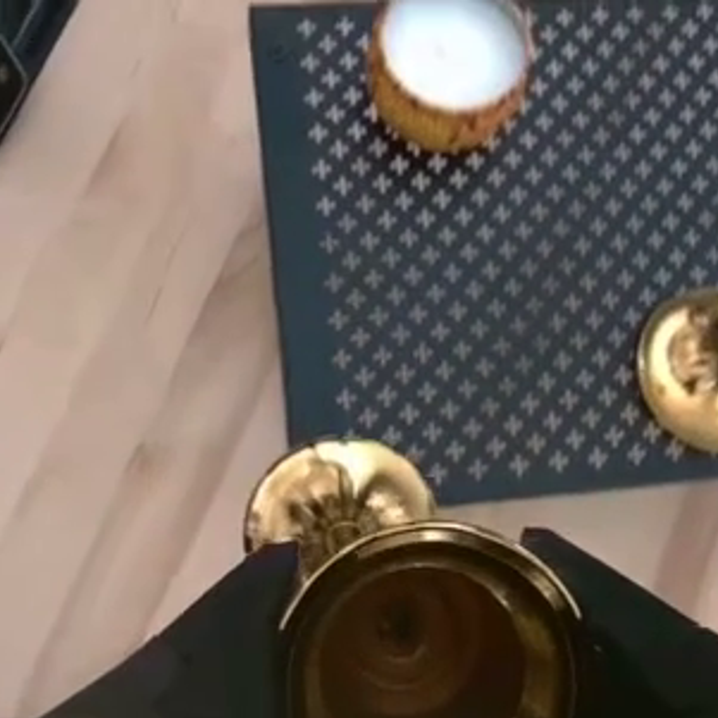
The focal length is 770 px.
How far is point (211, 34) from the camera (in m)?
0.47
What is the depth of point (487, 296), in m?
0.31
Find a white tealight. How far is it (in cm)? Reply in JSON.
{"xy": [452, 39], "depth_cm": 29.1}
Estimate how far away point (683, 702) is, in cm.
6.2
